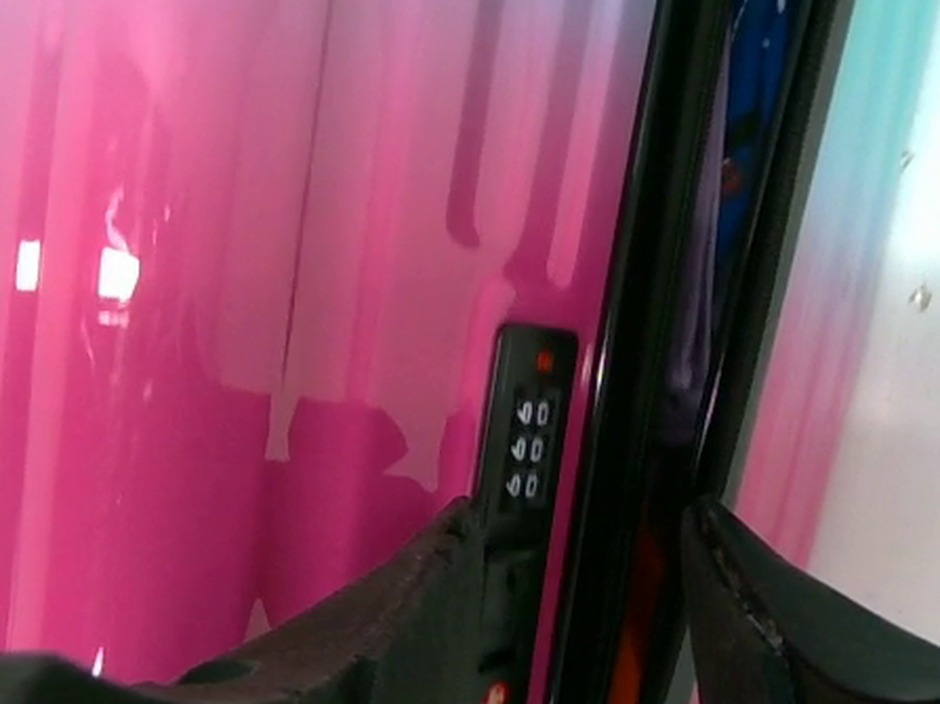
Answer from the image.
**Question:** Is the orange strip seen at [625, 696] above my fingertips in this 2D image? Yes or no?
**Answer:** No.

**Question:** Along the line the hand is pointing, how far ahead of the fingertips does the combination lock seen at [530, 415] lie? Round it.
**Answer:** The combination lock seen at [530, 415] is 1 cm ahead.

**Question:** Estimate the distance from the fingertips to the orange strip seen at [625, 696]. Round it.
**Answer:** About 4 cm straight-line.

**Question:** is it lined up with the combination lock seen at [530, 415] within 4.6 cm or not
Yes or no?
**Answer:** yes

